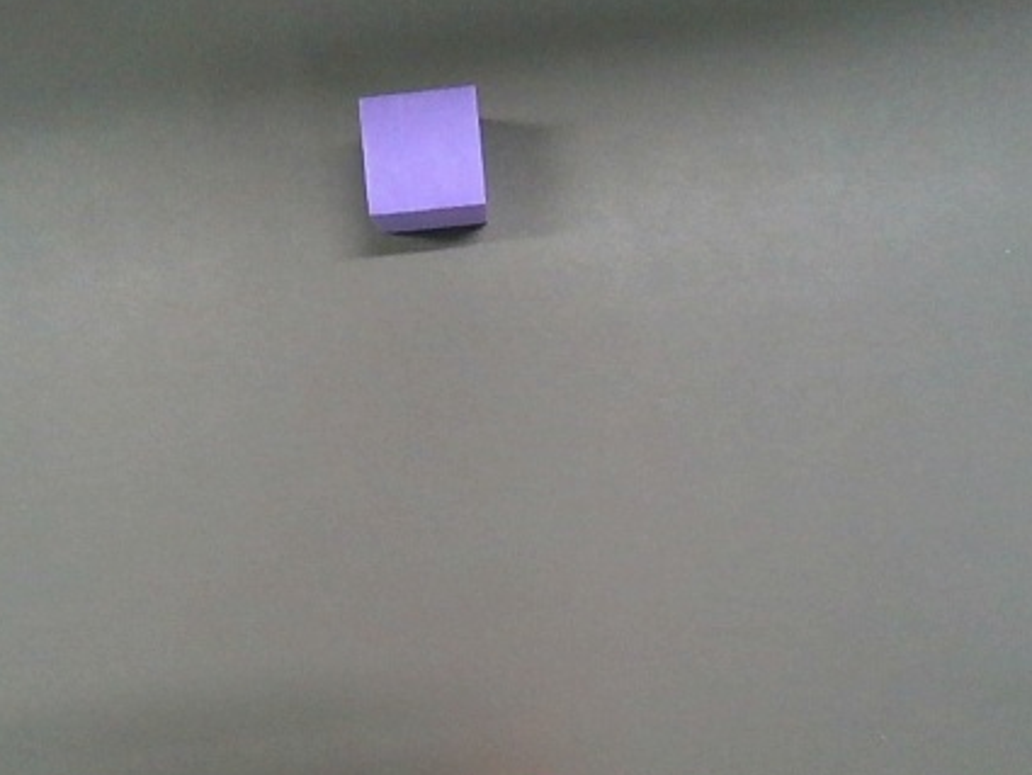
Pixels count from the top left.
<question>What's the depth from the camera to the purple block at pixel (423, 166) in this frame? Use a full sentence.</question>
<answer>Along the camera's viewing axis, the purple block at pixel (423, 166) is 478 millimeters out.</answer>
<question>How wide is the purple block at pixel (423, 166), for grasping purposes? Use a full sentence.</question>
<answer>From the image, the width of the purple block at pixel (423, 166) is estimated at 59 millimeters.</answer>
